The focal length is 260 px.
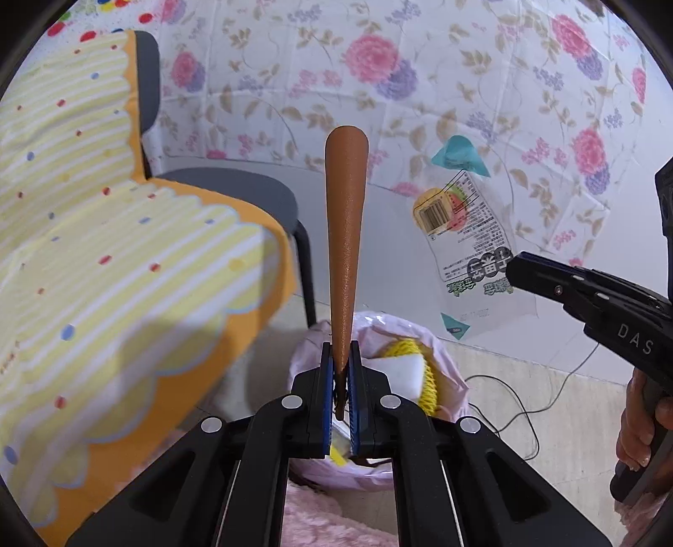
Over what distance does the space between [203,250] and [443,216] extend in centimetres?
19.9

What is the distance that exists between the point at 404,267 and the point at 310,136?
384mm

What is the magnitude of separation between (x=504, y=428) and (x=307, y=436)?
2.582ft

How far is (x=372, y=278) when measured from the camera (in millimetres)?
690

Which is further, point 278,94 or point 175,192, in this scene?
point 278,94

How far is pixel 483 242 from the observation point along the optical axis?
0.150m

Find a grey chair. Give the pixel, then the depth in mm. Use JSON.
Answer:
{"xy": [235, 188], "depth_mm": 292}

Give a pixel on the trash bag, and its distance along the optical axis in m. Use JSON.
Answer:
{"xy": [449, 382], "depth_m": 0.365}

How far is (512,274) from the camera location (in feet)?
0.420

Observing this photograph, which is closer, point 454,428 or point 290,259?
point 454,428

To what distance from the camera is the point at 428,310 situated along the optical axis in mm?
702

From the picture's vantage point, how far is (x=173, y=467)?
0.046 m

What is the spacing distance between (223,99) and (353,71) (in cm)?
32.2

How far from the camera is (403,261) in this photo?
0.625 meters

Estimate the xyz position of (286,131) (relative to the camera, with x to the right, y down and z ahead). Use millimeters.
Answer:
(-115, -342, 493)

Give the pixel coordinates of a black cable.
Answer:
(523, 412)

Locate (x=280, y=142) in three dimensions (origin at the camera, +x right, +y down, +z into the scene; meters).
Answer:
(-0.130, -0.325, 0.513)

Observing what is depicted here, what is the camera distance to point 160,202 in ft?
0.890

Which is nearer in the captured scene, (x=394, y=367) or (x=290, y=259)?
(x=290, y=259)

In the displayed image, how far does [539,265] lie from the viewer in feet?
0.368

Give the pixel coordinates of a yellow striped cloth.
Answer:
(104, 260)
